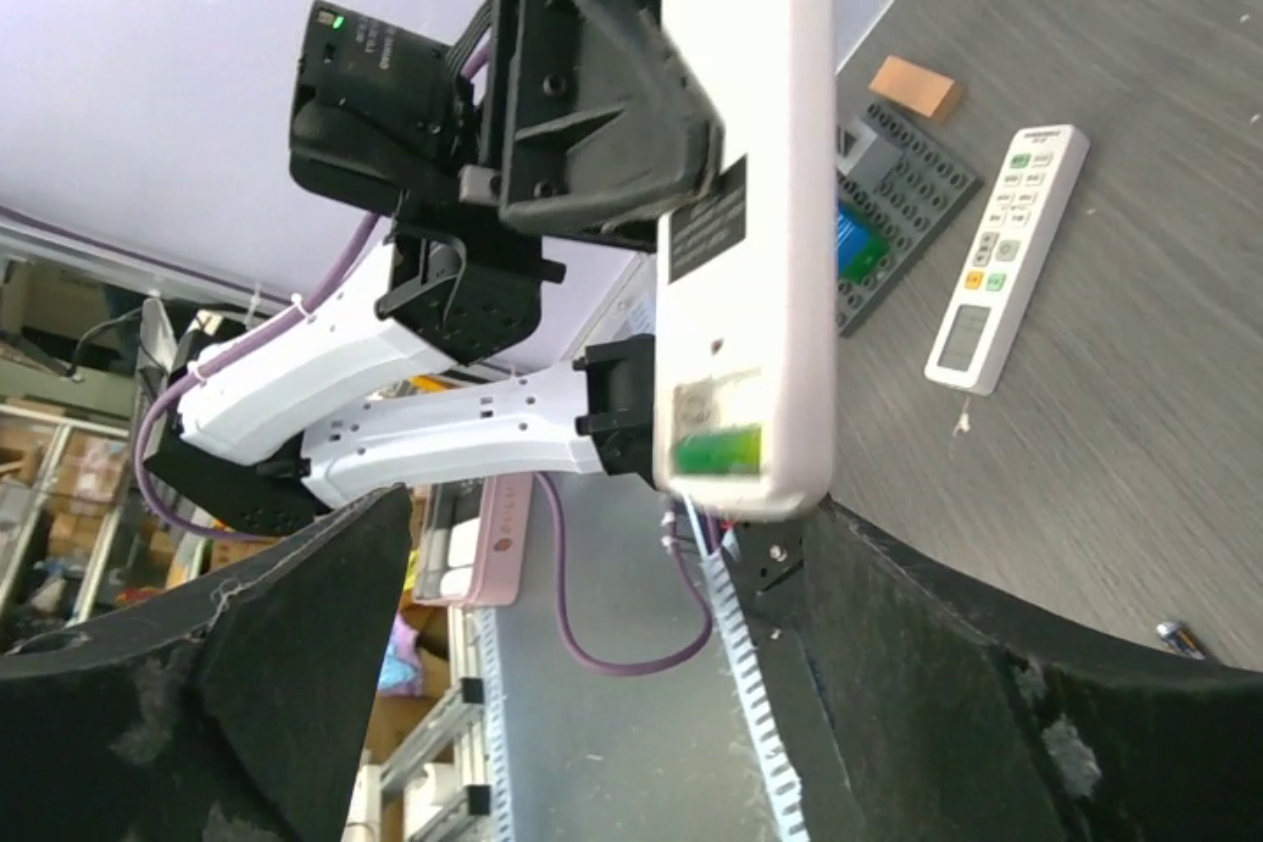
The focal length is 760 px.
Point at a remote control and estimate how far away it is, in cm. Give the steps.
Pixel: (1049, 148)
Edge pixels: (954, 387), (1056, 127)
Apparent size = √((1056 − 954)² + (387 − 127)²) = 279 px
True size ≈ 14.8 cm
Depth = focal length × true size / apparent size = 760 × 14.8 / 279 = 40.3 cm
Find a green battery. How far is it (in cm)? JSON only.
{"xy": [709, 455], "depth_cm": 15.7}
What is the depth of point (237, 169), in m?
0.650
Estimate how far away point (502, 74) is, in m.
0.222
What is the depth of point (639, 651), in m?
0.628
